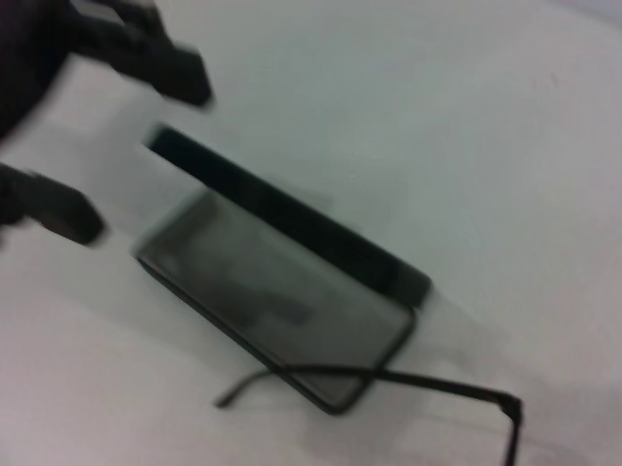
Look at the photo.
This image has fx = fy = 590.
- how far away is point [149, 350] from the camera in this shot
- Around 30.1 cm
- What's the camera depth reading for point [193, 136]?
- Around 39.0 cm
- distance from point [502, 315] to the case at [282, 311]?
- Around 10.9 cm
